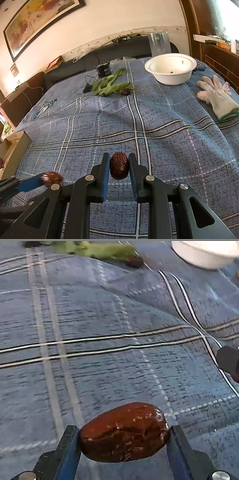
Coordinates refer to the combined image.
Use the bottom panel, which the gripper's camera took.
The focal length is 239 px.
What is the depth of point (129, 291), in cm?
26.2
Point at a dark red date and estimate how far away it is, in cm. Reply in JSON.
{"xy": [123, 437], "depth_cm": 10.9}
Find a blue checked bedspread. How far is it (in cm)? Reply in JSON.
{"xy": [86, 310], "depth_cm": 22.4}
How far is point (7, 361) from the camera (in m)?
0.176
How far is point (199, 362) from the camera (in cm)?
21.7
